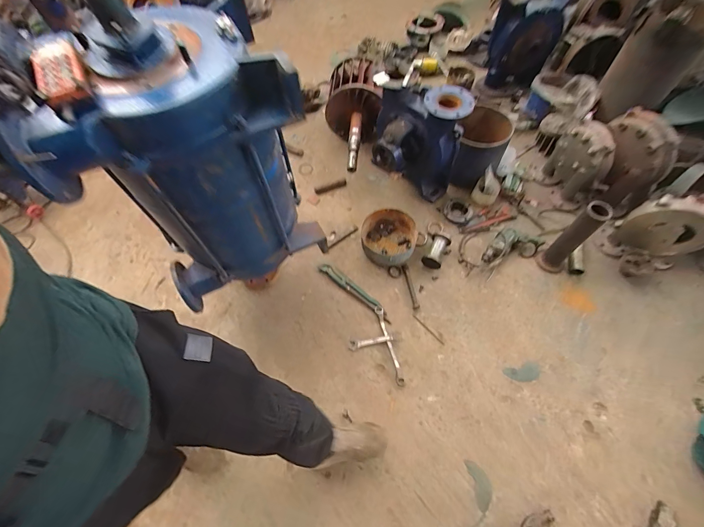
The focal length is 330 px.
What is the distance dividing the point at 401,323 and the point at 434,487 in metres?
0.576

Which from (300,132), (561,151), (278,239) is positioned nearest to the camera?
(278,239)

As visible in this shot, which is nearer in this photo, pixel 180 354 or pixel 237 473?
pixel 180 354

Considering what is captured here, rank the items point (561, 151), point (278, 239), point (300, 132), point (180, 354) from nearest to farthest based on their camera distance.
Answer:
point (180, 354), point (278, 239), point (561, 151), point (300, 132)

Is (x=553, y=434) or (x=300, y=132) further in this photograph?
(x=300, y=132)

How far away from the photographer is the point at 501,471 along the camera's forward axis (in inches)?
43.80

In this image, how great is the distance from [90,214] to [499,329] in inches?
77.28

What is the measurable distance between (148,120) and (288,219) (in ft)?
1.550

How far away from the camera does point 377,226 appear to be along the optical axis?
60.87 inches

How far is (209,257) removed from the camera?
3.176 feet

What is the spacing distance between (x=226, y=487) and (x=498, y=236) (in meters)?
1.449

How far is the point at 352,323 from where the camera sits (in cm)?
136.6

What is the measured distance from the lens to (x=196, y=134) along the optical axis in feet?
2.176

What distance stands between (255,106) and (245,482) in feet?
3.834

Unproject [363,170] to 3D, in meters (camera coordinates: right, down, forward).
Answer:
(0.060, -0.501, 1.779)

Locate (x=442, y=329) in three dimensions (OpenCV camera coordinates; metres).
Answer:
(0.375, 0.274, 1.375)

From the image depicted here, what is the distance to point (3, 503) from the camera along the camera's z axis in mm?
279

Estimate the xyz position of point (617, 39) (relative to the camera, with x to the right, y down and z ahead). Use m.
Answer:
(1.608, -1.360, 2.011)

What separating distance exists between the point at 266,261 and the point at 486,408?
37.48 inches

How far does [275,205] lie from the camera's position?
3.027 ft

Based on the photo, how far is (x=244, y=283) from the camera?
1.442 meters

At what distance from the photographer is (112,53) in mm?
618

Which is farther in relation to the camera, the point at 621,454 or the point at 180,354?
the point at 621,454
